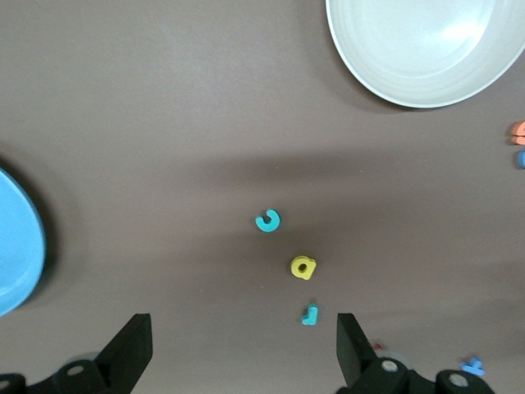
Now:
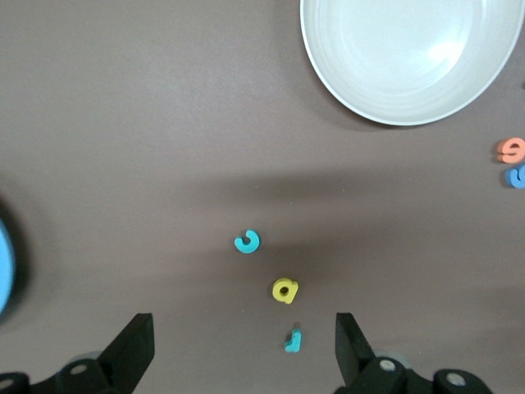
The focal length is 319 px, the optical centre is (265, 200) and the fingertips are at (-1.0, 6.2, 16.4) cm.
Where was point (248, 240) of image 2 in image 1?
[269, 219]
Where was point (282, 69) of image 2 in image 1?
[304, 51]
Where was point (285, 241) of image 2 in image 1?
[304, 220]
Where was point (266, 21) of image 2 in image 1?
[289, 2]
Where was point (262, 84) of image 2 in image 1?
[285, 67]
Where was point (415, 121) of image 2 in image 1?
[434, 103]
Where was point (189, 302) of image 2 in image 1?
[211, 279]
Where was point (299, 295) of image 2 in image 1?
[316, 271]
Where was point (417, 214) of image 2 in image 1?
[430, 194]
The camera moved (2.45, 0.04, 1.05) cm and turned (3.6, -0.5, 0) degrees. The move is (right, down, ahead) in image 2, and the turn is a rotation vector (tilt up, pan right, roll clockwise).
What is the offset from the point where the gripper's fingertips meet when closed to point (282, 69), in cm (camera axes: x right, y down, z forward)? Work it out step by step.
Match in image 1: (304, 51)
Lens distortion: small
Without the rotation = (304, 51) rotated by (-3.6, 0.5, 0) degrees = (306, 75)
Parallax in x = 306 - 282 = 24 px
Pixels from centre = 306 - 265 = 41 px
Depth = (focal length * move right - pixels from centre * move ahead) / parallax = (319 * 2.45 - 41 * 1.05) / 24 = (781.55 - 43.05) / 24 = 738.5 / 24 = 30.8 cm
Right of the camera = (x - centre x) * depth / focal length = (282 - 265) * 30.8 / 319 = 1.6 cm
Down from the camera = (y - centre y) * depth / focal length = (69 - 200) * 30.8 / 319 = -12.6 cm
Offset = (right, down, depth) - fingertips = (1.6, -12.6, 30.8) - (-1.0, 6.2, 16.4) = (2.6, -18.8, 14.4) cm
Would the fingertips close on that exact spot? no
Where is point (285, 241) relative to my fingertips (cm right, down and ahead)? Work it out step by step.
Match in image 1: (304, 220)
Lens distortion: small
Without the rotation = (304, 220) rotated by (-3.6, 0.5, 0) degrees = (307, 240)
Parallax in x = 307 - 285 = 22 px
Pixels from centre = 307 - 265 = 42 px
Depth = (focal length * move right - pixels from centre * move ahead) / parallax = (319 * 2.45 - 42 * 1.05) / 22 = (781.55 - 44.1) / 22 = 737.45 / 22 = 33.5 cm
Right of the camera = (x - centre x) * depth / focal length = (285 - 265) * 33.5 / 319 = 2.1 cm
Down from the camera = (y - centre y) * depth / focal length = (241 - 200) * 33.5 / 319 = 4.3 cm
Offset = (right, down, depth) - fingertips = (2.1, 4.3, 33.5) - (-1.0, 6.2, 16.4) = (3.1, -1.9, 17.1) cm
Would the fingertips close on that exact spot? no
